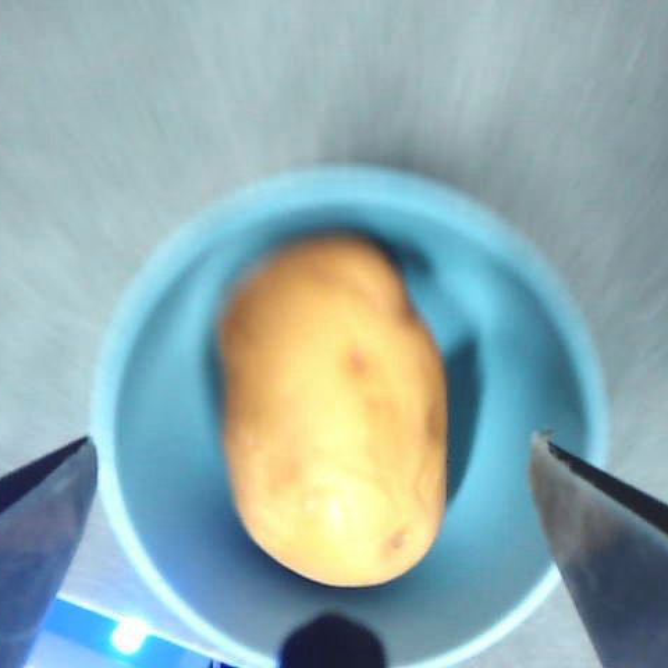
Dragging the blue bowl at (x=153, y=362) to the left in the image: away from the centre or toward the centre?
Away from the centre
Suppose a robot must pull the blue bowl at (x=153, y=362), not push it, so it lines up with the image centre. Which side of the blue bowl at (x=153, y=362) should the gripper hold, right or left?
Right
